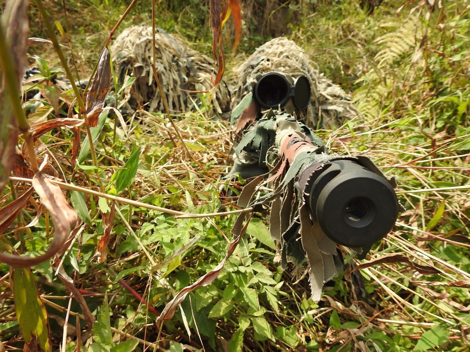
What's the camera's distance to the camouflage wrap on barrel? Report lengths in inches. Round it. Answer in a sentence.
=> That's 16 inches.
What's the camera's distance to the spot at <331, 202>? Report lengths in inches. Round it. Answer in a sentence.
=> That's 12 inches.
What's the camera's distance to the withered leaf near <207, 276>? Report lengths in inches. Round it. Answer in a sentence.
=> That's 15 inches.
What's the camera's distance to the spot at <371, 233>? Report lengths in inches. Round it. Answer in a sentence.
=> That's 12 inches.
